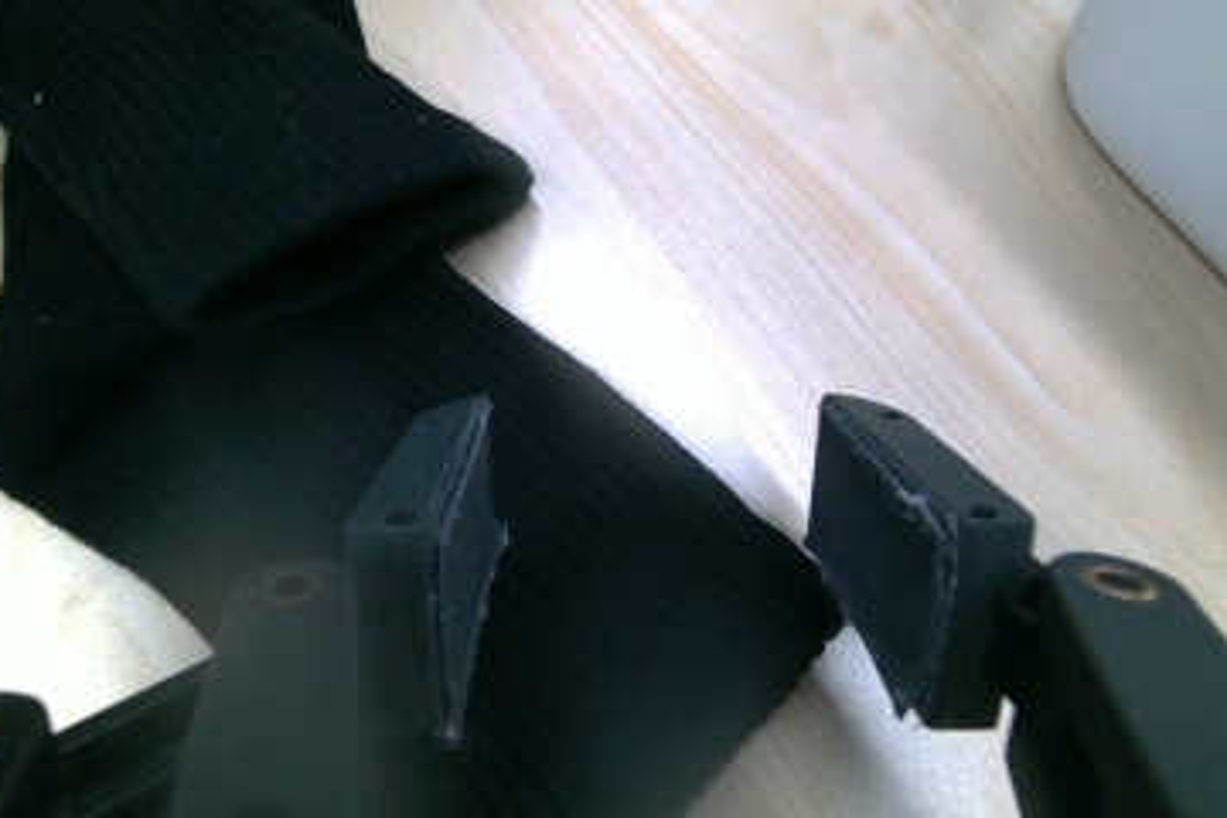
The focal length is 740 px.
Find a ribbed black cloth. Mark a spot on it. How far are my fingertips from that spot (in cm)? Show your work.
Where the fingertips would meet: at (647, 451), depth ≈ 11.2 cm
Ribbed black cloth: at (226, 335), depth ≈ 11.9 cm
Forward = object depth − fingertip depth = 11.9 − 11.2 = 0.7 cm
Right of the fingertips ≈ -6.7 cm
Down from the fingertips ≈ -1.8 cm
Total distance = √(forward² + right² + down²) = √(0.7² + (-6.7)² + (-1.8)²) = 7.0 cm
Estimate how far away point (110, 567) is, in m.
0.12
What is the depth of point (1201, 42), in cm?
11.8
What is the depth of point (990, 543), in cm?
6.7
